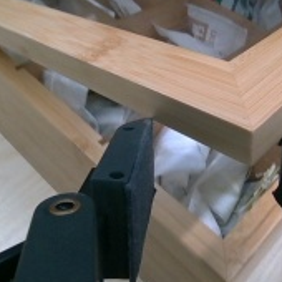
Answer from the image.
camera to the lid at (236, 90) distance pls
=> About 92 mm
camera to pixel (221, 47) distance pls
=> About 232 mm
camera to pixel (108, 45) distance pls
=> About 134 mm
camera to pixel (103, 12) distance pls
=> About 247 mm
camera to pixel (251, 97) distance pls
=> About 89 mm
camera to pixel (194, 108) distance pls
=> About 90 mm
